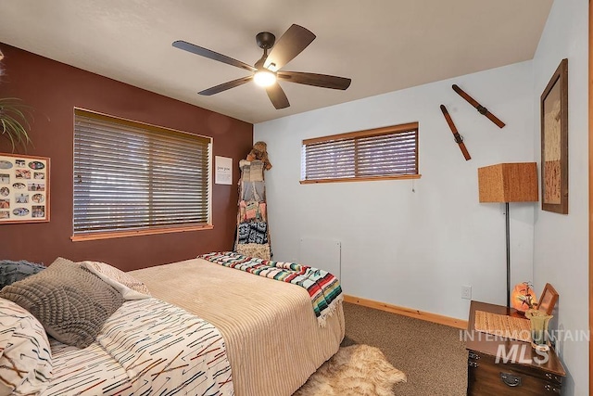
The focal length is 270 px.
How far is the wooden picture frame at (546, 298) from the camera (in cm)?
157.8
